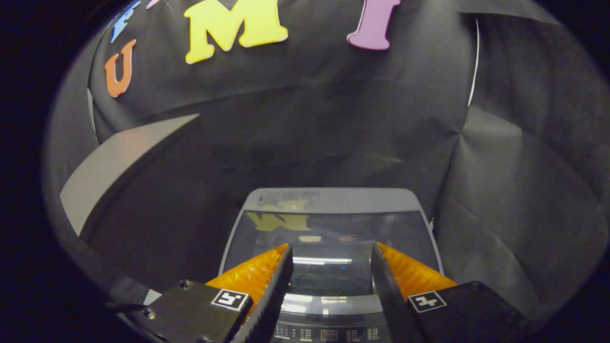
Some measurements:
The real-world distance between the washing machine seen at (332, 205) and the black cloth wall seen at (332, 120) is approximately 42 centimetres.
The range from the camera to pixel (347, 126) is 68 centimetres.
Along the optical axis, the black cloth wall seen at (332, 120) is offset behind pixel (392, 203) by 34 centimetres.
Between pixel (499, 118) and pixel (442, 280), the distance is 55 centimetres.
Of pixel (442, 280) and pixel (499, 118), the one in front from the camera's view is pixel (442, 280).
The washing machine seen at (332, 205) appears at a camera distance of 35 centimetres.
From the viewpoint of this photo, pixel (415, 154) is 66 centimetres away.
